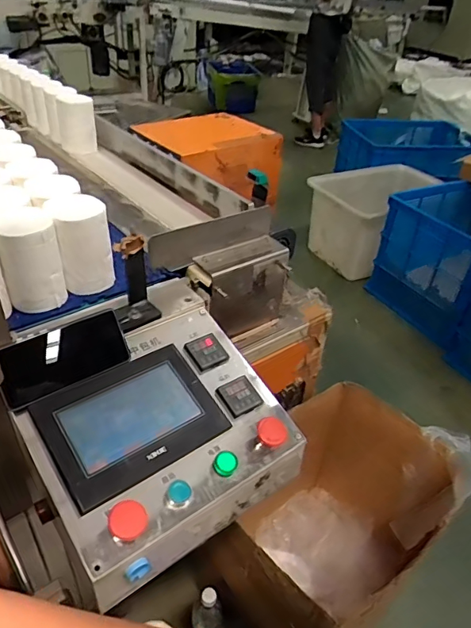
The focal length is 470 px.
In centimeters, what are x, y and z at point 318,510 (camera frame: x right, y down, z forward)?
(24.8, 58.6, 141.0)

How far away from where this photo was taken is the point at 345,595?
121.4cm

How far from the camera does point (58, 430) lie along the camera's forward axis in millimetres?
557

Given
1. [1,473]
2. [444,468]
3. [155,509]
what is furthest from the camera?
[444,468]

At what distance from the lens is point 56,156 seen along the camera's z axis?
1283mm

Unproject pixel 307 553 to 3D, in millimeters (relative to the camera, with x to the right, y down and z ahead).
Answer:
(202, 676, 1330)

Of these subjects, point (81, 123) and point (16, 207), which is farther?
point (81, 123)

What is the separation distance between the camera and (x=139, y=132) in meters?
1.18

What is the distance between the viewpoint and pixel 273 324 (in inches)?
37.71

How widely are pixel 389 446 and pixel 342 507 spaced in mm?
314

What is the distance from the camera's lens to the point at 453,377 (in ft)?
7.32

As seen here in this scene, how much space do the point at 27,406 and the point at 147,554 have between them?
22.3cm

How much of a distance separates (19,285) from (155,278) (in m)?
0.22

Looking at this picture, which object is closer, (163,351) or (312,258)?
(163,351)

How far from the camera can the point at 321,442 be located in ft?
4.47

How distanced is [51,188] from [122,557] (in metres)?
0.56

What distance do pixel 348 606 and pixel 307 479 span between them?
1.128 ft

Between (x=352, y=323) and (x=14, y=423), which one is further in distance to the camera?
(x=352, y=323)

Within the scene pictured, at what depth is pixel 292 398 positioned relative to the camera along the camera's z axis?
112.2 cm

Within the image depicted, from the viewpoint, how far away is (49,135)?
1.33 metres

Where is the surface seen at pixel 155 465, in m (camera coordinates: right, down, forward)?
(-0.096, 0.180, 0.563)

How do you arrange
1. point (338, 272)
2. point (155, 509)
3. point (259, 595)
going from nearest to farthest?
point (155, 509), point (259, 595), point (338, 272)

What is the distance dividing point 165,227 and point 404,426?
72.6 centimetres
